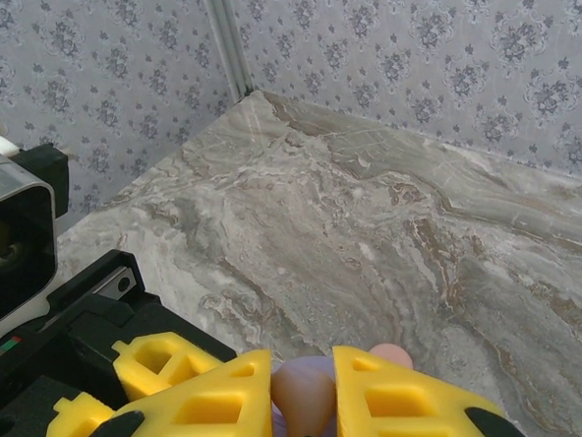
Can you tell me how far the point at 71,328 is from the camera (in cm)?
12.8

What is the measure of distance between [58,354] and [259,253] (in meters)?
0.403

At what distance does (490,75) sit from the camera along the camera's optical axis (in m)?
0.524

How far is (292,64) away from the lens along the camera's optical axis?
2.460 ft

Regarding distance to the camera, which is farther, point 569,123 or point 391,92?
point 391,92

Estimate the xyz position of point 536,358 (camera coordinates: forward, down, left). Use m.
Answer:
(0.375, 0.141, -0.246)

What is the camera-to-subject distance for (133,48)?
665mm

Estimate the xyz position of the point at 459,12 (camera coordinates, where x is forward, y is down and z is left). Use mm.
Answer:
(495, -270, -221)

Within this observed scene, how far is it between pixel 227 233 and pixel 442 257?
297mm

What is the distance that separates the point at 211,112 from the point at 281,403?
82.7 centimetres

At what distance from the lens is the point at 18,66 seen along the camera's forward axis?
1.804ft

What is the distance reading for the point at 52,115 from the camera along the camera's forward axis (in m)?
0.607

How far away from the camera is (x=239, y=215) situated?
58.6 cm

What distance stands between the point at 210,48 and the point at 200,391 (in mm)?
821

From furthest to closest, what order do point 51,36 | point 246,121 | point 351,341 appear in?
point 246,121
point 51,36
point 351,341

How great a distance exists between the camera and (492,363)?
1.243ft

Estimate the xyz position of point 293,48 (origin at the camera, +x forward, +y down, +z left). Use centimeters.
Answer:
(72.2, -31.9, -0.5)

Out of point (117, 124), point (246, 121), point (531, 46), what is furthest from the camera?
point (246, 121)

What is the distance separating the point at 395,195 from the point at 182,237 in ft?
1.052

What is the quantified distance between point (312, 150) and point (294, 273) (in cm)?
25.4

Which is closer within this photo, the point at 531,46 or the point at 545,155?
the point at 531,46

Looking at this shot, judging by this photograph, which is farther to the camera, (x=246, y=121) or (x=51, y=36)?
(x=246, y=121)

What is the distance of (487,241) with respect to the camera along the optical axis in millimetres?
477
